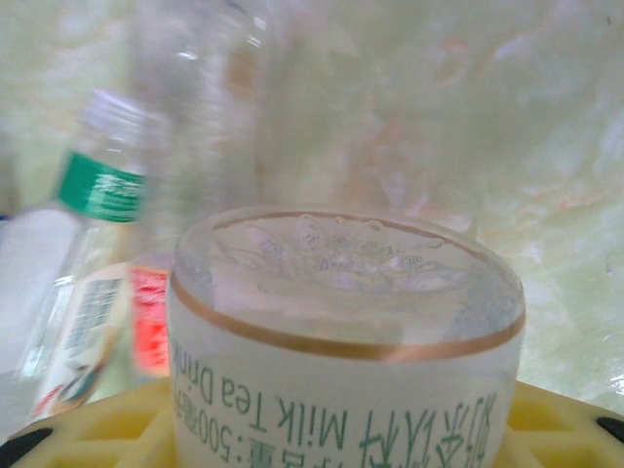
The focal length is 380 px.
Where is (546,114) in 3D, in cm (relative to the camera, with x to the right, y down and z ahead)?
(9.6, -5.0, 15.6)

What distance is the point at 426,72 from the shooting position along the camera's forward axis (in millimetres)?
171

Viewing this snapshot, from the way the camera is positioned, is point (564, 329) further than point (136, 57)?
No

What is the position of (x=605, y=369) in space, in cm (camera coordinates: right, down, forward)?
(12.0, 5.5, 15.5)

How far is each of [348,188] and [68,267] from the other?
5.74 inches

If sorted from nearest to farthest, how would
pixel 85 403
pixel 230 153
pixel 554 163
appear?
pixel 554 163 < pixel 230 153 < pixel 85 403

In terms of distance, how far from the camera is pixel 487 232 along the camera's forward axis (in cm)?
16.7

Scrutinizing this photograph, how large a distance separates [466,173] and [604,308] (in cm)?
7.8

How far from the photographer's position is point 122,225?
0.646ft

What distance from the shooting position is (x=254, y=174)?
0.667ft

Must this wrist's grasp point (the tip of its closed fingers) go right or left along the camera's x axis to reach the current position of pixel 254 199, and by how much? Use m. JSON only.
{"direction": "left", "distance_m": 0.034}

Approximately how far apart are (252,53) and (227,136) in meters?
0.045

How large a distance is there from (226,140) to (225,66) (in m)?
0.040

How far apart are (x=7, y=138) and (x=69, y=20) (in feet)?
0.318

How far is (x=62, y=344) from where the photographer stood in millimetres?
196

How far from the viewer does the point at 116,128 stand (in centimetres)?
17.9

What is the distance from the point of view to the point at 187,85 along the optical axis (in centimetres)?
21.4

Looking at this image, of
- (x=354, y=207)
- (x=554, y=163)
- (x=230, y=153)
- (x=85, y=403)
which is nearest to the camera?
(x=554, y=163)

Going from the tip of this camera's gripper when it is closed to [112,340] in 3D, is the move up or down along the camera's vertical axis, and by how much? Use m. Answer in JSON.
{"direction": "down", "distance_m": 0.029}

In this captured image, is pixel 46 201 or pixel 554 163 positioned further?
pixel 46 201

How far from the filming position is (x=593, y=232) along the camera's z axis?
15.3 cm

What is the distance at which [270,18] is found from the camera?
0.637 feet

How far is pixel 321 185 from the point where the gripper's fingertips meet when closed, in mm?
116

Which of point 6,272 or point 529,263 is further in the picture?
point 6,272

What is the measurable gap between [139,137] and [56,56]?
0.127 meters

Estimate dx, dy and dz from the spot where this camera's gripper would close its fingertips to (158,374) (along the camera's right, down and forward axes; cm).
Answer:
(-6.7, 2.2, 6.4)

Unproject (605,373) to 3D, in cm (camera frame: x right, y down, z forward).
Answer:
(12.0, 5.8, 15.5)
